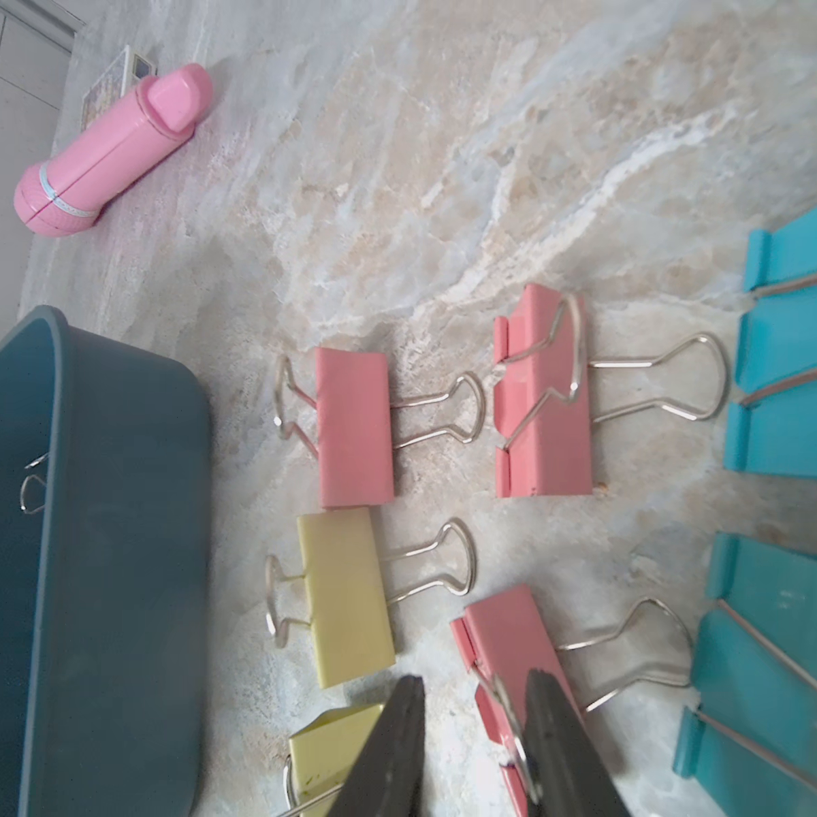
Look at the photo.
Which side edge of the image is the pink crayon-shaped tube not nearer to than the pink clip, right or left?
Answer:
Right
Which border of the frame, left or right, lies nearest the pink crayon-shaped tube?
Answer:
Left
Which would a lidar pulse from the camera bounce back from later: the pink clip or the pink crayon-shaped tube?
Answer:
The pink crayon-shaped tube
